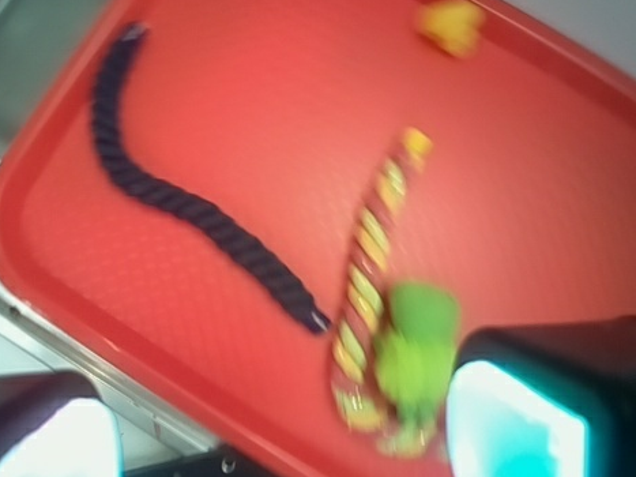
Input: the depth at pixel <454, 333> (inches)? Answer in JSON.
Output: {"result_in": 9.0}
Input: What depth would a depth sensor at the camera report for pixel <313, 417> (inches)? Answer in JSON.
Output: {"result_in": 9.6}
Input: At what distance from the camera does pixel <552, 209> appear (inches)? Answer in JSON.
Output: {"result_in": 10.4}
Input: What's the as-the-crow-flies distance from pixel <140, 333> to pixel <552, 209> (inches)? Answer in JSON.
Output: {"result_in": 9.7}
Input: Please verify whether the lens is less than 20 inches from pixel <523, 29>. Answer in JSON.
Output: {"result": true}
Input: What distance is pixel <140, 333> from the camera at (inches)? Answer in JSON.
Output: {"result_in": 9.6}
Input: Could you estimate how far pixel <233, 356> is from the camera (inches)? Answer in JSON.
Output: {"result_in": 9.7}
